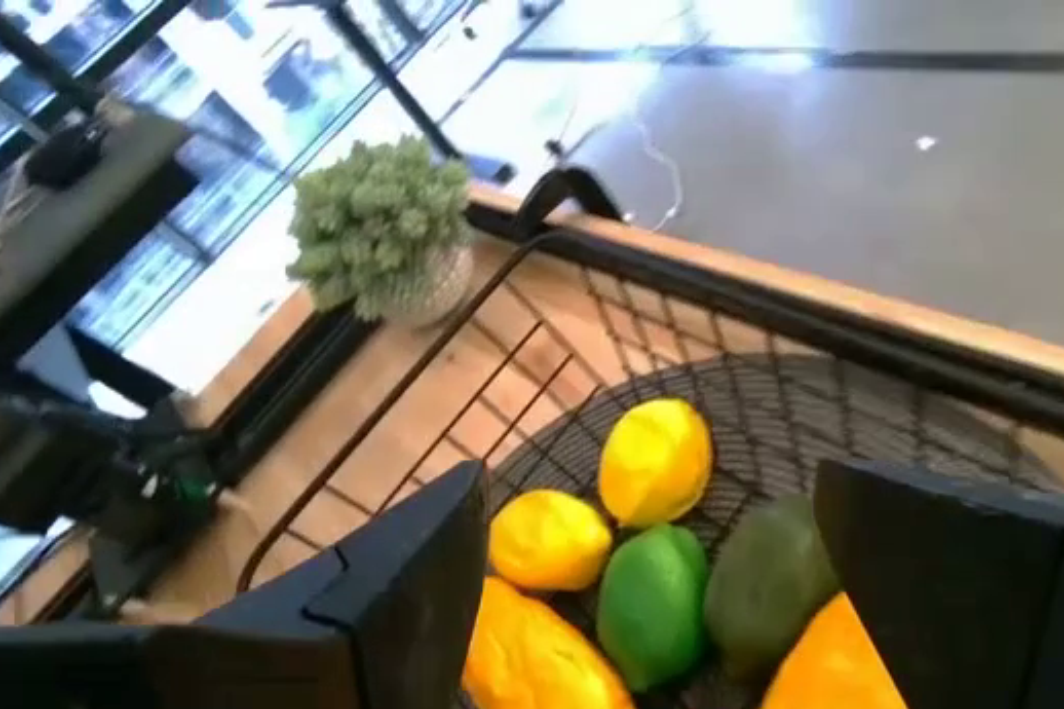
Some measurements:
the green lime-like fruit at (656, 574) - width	4.4 centimetres
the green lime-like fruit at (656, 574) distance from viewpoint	28.8 centimetres
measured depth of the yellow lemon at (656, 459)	32.1 centimetres
